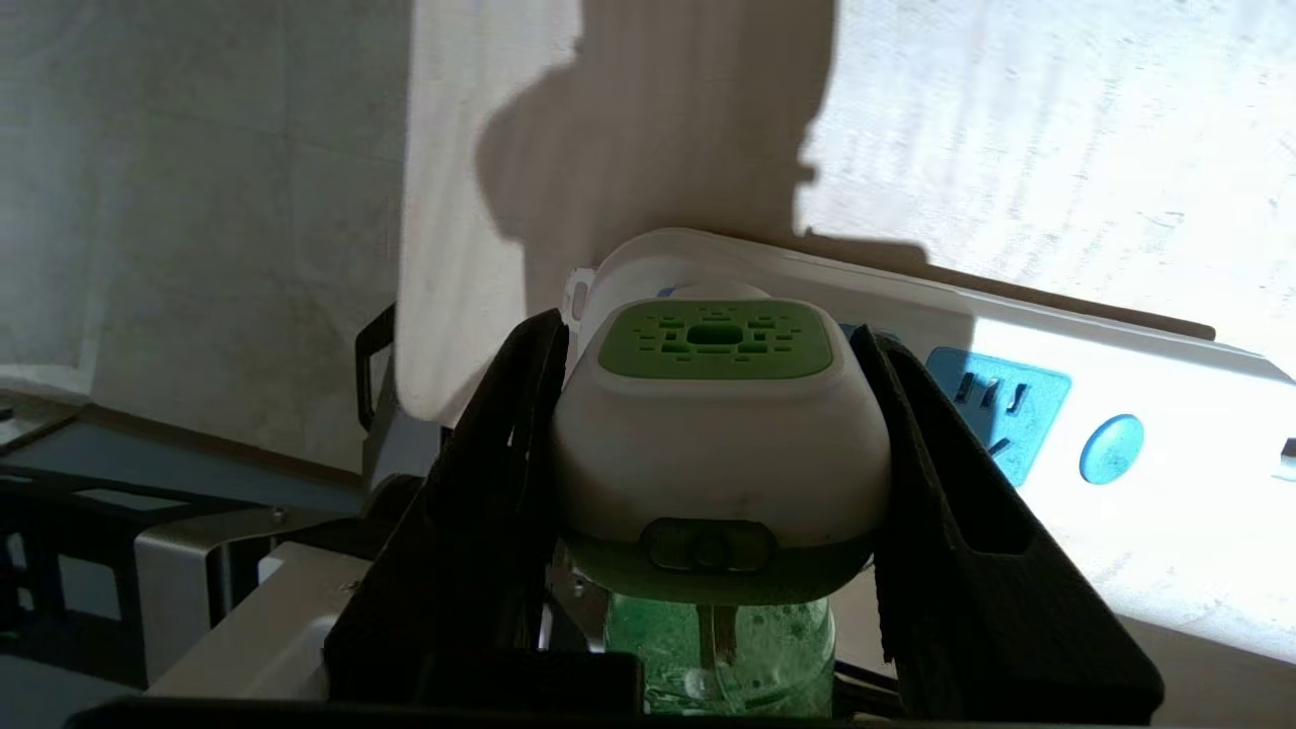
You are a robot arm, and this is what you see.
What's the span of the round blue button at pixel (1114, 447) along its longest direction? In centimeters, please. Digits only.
2.3
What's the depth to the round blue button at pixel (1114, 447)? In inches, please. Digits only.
7.6
